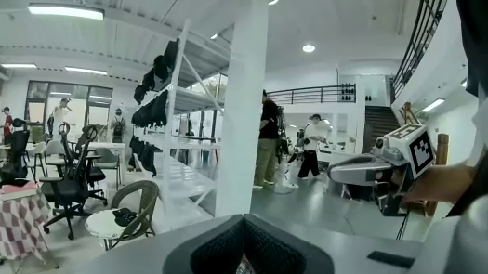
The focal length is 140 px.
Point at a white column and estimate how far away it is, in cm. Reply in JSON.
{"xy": [250, 35], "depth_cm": 105.0}
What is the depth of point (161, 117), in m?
0.896
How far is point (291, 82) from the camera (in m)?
6.548
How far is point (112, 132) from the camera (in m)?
3.223
